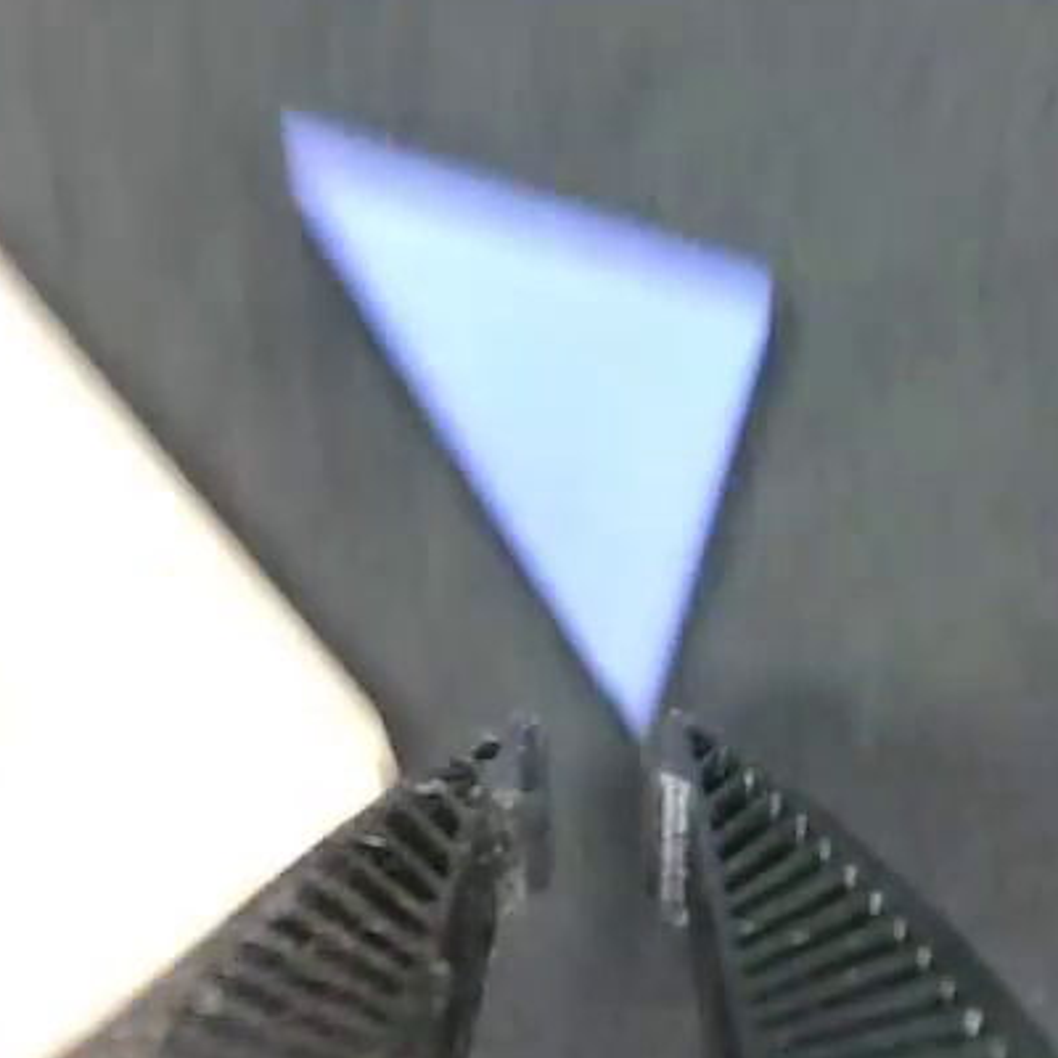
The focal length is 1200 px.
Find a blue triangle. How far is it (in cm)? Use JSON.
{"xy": [577, 347], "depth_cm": 13.5}
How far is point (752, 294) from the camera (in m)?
0.136
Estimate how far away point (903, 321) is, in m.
0.140
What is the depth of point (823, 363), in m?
0.140
